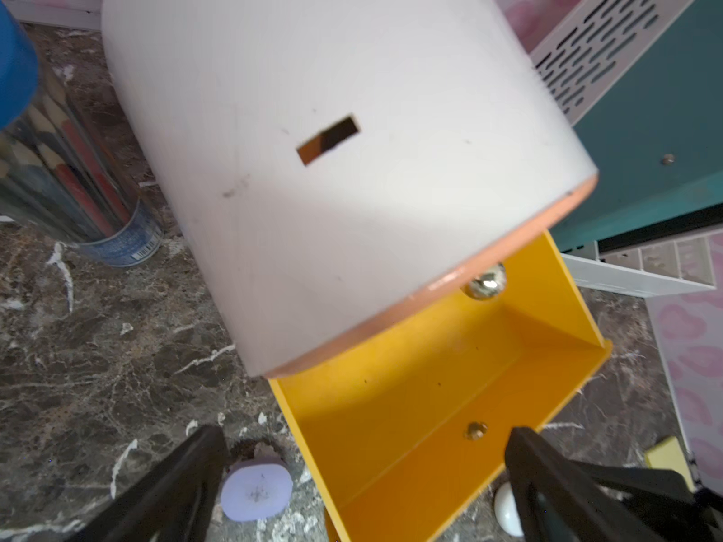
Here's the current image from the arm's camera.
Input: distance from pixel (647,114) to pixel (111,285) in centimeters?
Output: 49.7 centimetres
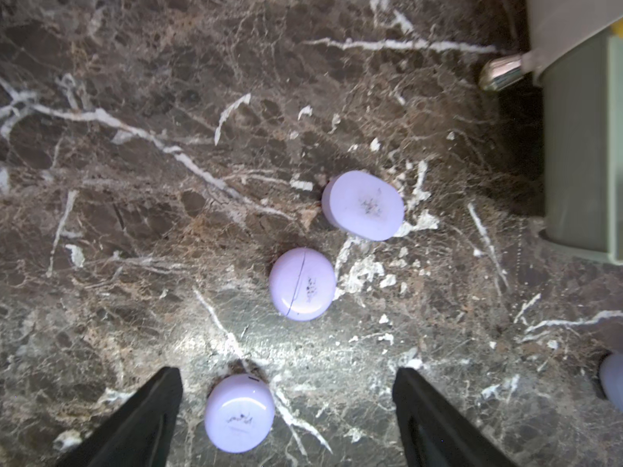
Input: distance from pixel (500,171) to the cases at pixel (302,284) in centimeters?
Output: 20.8 centimetres
